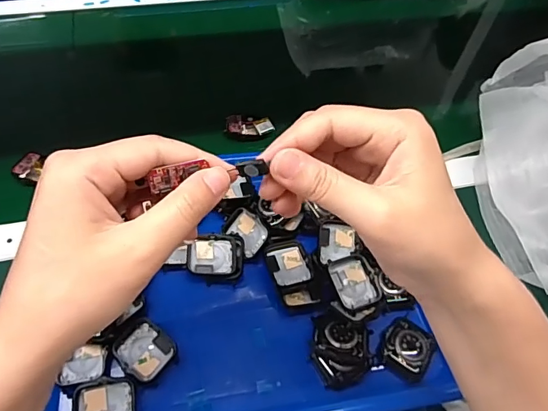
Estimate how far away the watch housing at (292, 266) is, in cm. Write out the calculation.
Edge pixels: (281, 244), (293, 287)
Actual size ≈ 3.9 cm
Apparent size = √((293 − 281)² + (287 − 244)²) = 45 px
Focal length ≈ 450 px
Depth = focal length × actual size / apparent size = 450 × 3.9 / 45 = 39.0 cm
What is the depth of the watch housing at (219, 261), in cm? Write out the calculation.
Edge pixels: (187, 258), (244, 258)
Actual size ≈ 5.0 cm
Apparent size = 244 − 187 = 57 px
Depth = focal length × actual size / apparent size = 450 × 5.0 / 57 = 39.5 cm
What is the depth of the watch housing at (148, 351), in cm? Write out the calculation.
Edge pixels: (162, 330), (123, 372)
Actual size ≈ 4.4 cm
Apparent size = √((162 − 123)² + (372 − 330)²) = 57 px
Depth = focal length × actual size / apparent size = 450 × 4.4 / 57 = 34.7 cm
